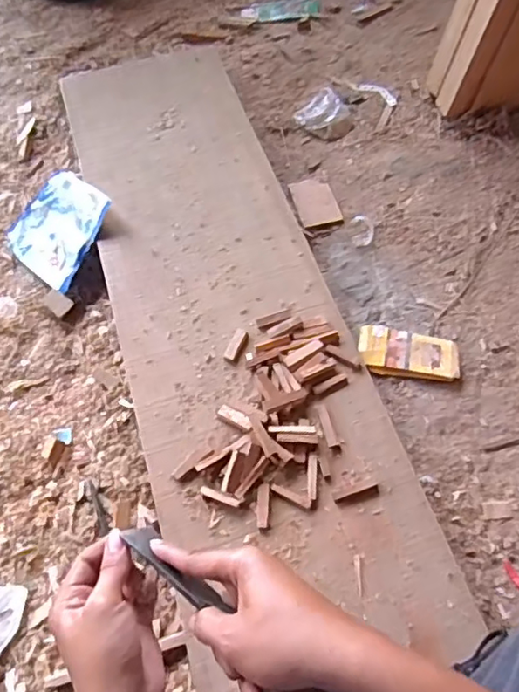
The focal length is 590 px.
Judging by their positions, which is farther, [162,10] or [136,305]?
[162,10]

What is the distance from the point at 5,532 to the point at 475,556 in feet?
1.731

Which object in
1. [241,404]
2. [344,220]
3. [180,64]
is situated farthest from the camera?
[180,64]

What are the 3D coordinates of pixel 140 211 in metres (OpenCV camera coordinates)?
(-0.170, -0.193, 0.846)

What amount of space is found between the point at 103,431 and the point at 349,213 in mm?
477

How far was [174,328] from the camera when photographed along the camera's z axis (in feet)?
2.467

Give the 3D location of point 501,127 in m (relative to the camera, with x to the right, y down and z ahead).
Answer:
(0.382, -0.345, 0.936)

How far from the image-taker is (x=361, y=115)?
3.248ft

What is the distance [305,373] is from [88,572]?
33.3 cm

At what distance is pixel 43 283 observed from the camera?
868 millimetres

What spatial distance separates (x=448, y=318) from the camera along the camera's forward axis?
787mm

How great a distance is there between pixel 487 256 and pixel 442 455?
1.021ft

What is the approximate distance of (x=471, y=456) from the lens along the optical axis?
2.275 feet

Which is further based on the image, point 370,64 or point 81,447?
point 370,64

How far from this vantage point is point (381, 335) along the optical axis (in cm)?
76.1

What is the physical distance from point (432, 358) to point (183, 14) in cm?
88.3

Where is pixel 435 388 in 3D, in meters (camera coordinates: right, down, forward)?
(0.217, 0.052, 0.736)

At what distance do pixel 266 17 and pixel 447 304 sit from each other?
0.714 metres

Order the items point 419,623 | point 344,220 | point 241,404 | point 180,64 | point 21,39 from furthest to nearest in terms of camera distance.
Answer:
point 21,39 > point 180,64 > point 344,220 > point 241,404 > point 419,623

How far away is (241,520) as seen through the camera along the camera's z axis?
2.075 feet

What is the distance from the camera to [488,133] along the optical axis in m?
0.937

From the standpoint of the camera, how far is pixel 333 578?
605 mm

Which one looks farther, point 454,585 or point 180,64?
point 180,64
